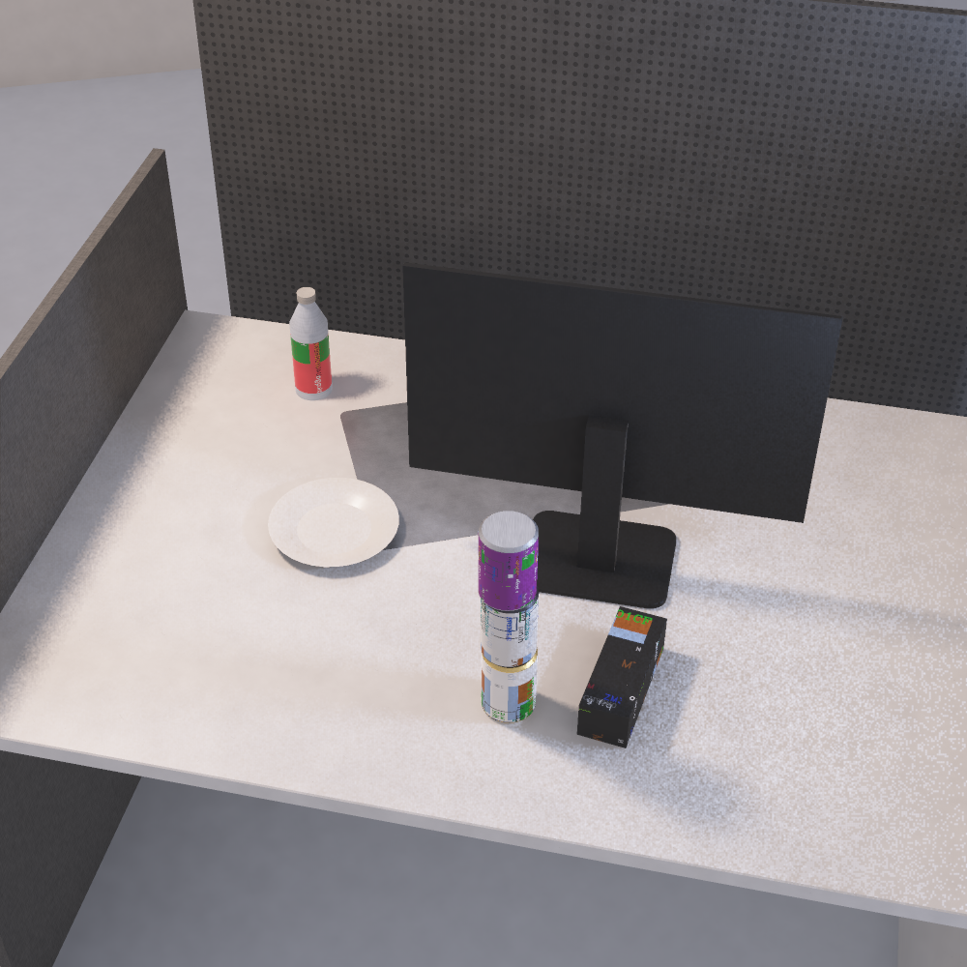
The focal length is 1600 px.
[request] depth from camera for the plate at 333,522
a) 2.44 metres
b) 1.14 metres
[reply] a)
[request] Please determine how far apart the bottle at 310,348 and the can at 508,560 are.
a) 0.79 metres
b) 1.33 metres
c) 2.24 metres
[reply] a)
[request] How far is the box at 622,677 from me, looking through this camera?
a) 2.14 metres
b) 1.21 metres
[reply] a)
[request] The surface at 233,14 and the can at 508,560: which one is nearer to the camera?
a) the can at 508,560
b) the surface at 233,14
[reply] a)
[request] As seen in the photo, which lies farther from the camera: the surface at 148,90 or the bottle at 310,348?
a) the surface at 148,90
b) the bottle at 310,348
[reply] a)
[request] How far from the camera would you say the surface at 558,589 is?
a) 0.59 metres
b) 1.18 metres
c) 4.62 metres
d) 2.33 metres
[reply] d)
